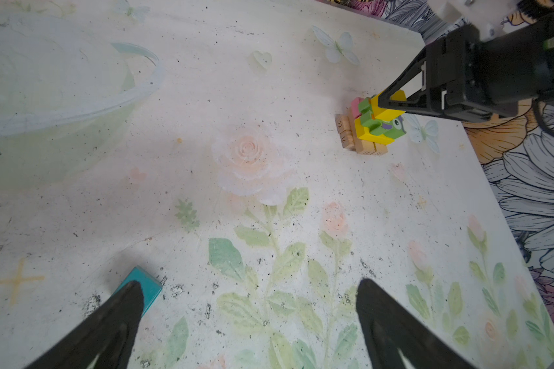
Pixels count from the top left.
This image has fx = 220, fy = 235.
If an ultrasonic sensor beside the lens pinged both, which echo would return last: the teal block at 151,288 or the yellow block at 362,132?
Answer: The yellow block
If the arms must not cross, with one working from the image's left and the other from its right, which object goes to the right arm, the yellow block at 362,132 or the teal block at 151,288?
Answer: The yellow block
If the yellow block at 362,132 and the teal block at 151,288 were accidentally swapped, on which side of the teal block at 151,288 would the yellow block at 362,132 then be, right or left?
Answer: Left
